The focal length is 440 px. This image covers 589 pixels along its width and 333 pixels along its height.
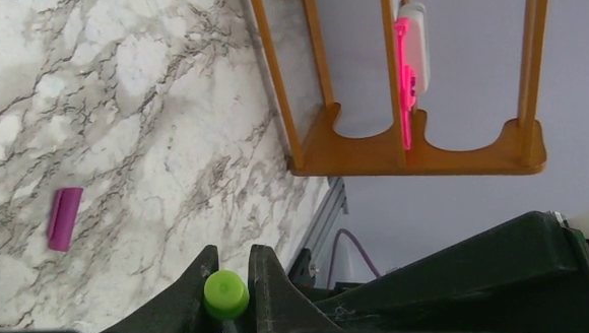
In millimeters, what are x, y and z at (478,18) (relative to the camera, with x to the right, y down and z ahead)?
(256, -206, 654)

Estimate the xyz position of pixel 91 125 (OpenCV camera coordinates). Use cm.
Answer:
(-13.9, -2.8, 29.3)

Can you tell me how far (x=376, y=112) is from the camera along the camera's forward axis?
75.2 cm

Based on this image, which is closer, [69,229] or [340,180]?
[69,229]

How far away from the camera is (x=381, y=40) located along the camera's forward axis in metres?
0.69

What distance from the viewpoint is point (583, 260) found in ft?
0.48

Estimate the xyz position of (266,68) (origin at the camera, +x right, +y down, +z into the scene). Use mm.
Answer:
(-36, -121, 558)

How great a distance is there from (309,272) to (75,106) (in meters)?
0.48

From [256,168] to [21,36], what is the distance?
1.033ft

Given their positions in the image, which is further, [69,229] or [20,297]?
[69,229]

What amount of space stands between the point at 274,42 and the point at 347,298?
460 mm

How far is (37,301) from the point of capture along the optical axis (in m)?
0.25

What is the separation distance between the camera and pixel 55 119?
0.27m

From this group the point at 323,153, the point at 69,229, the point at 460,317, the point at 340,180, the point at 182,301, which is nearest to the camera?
the point at 182,301

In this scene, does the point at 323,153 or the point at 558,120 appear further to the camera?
the point at 558,120

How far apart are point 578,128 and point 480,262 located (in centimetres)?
64.5

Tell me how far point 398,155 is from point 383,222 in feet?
1.12

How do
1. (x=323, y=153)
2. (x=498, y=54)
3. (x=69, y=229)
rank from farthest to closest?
(x=498, y=54) > (x=323, y=153) > (x=69, y=229)

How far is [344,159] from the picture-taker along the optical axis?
23.78 inches

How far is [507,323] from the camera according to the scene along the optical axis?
6.14 inches

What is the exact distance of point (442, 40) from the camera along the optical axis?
0.68m

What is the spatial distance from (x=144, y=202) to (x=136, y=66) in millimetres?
106

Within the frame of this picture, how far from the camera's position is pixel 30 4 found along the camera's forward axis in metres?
0.25
